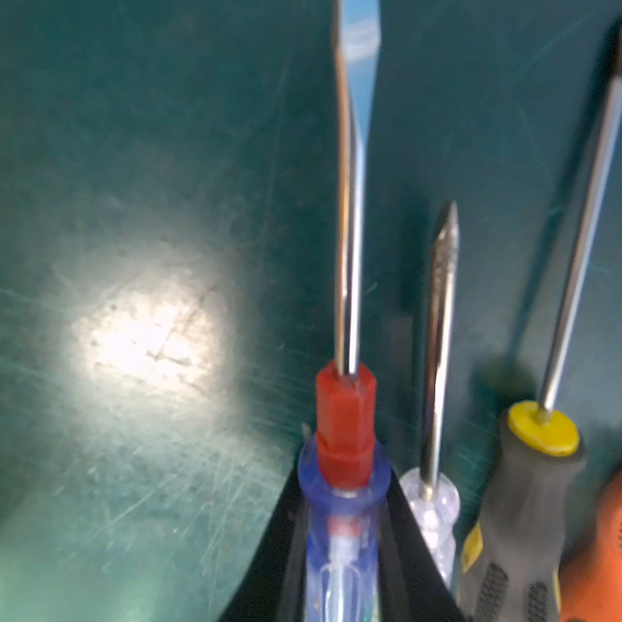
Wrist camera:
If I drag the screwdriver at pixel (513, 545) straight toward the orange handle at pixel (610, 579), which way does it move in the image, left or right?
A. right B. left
A.
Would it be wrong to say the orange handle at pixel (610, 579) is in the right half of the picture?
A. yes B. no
B.
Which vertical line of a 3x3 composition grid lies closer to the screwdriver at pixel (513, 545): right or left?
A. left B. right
B.
